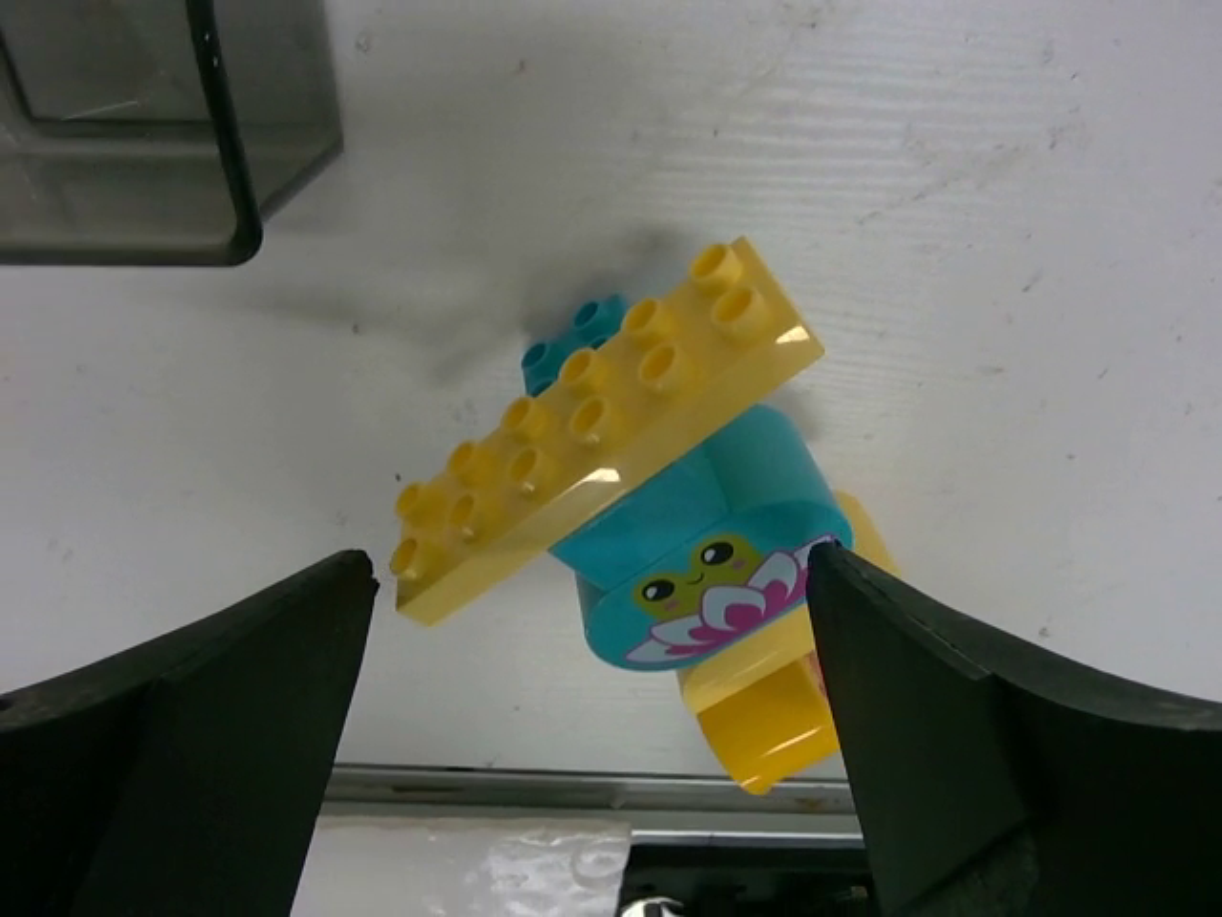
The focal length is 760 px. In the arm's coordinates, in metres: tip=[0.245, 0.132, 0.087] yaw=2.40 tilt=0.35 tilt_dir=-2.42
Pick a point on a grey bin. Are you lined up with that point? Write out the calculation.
Grey bin: pixel (172, 153)
Spot straight below the gripper: (588, 550)
Gap right in the picture ≈ -0.088 m
Gap up in the picture ≈ 0.070 m
Picture right, in the arm's axes = (cos(yaw), sin(yaw)) = (cos(2.40), sin(2.40)) = (-0.737, 0.675)
Picture up, in the arm's axes = (-sin(yaw), cos(yaw)) = (-0.675, -0.737)
Move = gap right * picture right + gap up * picture up = -0.088 * (-0.737, 0.675) + 0.070 * (-0.675, -0.737) = (0.018, -0.111) m
Goal = tip + move = (0.245, 0.132) + (0.018, -0.111) = (0.263, 0.021) m
Length of the move = sqrt(0.018^2 + (-0.111)^2) = 0.112 m
Lined up (within 0.02 m)? 0.112 >= 0.02, so no
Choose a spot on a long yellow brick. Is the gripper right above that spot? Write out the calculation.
Long yellow brick: pixel (613, 430)
Spot straight below the gripper: (588, 550)
Gap right in the picture ≈ 0.005 m
Gap up in the picture ≈ 0.029 m
Picture right, in the arm's axes = (cos(yaw), sin(yaw)) = (cos(2.40), sin(2.40)) = (-0.737, 0.675)
Picture up, in the arm's axes = (-sin(yaw), cos(yaw)) = (-0.675, -0.737)
Move = gap right * picture right + gap up * picture up = 0.005 * (-0.737, 0.675) + 0.029 * (-0.675, -0.737) = (-0.023, -0.018) m
Goal = tip + move = (0.245, 0.132) + (-0.023, -0.018) = (0.222, 0.114) m
Length of the move = sqrt((-0.023)^2 + (-0.018)^2) = 0.029 m
Lined up (within 0.02 m)? 0.029 >= 0.02, so no
